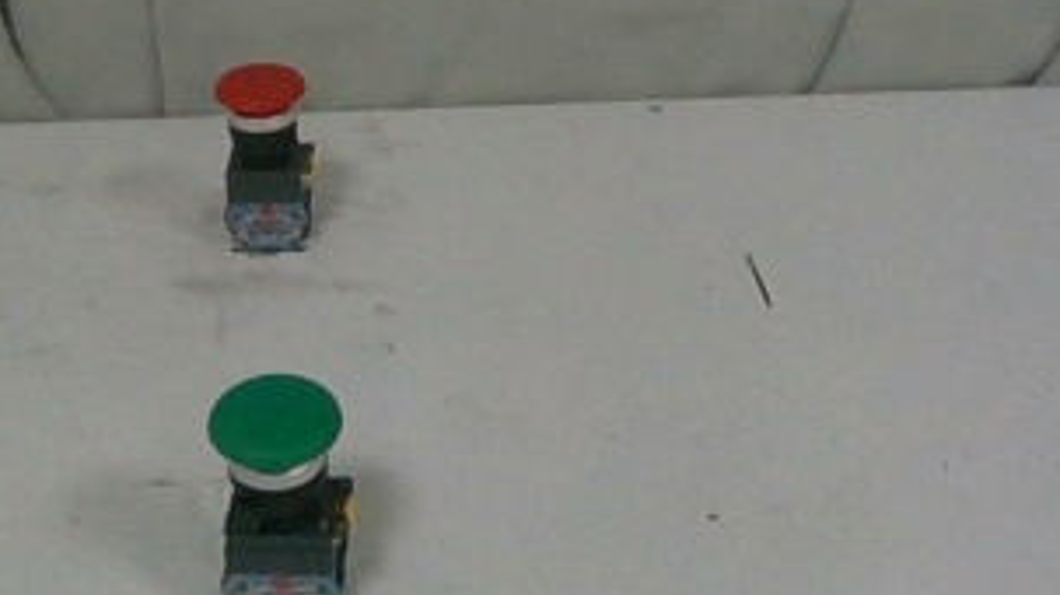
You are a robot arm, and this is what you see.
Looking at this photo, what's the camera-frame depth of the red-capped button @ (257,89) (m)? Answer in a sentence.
Along the camera's viewing axis, the red-capped button @ (257,89) is 0.586 m out.
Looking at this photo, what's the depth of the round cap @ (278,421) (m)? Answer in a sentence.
Along the camera's viewing axis, the round cap @ (278,421) is 0.400 m out.
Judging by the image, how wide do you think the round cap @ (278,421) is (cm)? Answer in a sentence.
The estimated width of the round cap @ (278,421) is 3.7 cm.
